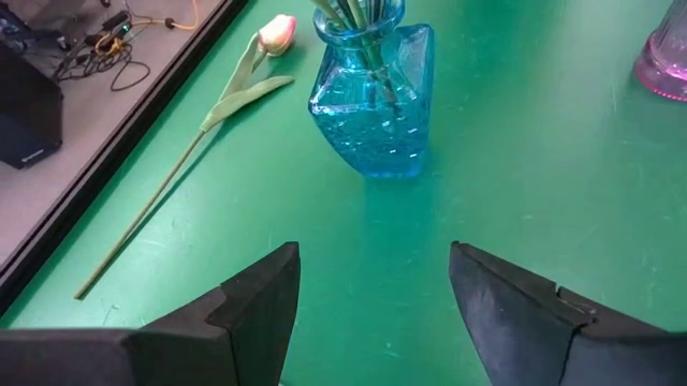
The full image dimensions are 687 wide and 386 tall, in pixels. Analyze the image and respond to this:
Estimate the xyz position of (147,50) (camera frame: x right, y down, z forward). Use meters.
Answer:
(-1.244, -0.910, 2.153)

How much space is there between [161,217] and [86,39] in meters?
2.96

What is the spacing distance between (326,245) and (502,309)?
0.18m

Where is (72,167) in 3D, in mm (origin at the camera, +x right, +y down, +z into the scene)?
(-1418, -148, 1779)

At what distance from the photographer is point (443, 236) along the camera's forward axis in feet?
0.76

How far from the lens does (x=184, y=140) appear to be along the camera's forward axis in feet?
1.15

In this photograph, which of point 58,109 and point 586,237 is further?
point 58,109

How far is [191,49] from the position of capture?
40.7 cm

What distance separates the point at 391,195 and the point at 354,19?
5.08 inches

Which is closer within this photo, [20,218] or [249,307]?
[249,307]

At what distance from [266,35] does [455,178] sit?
0.25 metres

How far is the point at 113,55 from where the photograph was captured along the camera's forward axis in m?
2.25

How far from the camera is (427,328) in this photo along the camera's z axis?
8.16 inches

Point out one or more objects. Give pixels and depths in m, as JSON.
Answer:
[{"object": "blue vase", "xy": [373, 102], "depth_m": 0.187}]

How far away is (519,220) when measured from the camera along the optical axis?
0.23 m

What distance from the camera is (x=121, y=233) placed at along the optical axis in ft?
1.01

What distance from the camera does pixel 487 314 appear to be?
0.08 metres

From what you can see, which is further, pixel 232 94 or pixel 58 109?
pixel 58 109
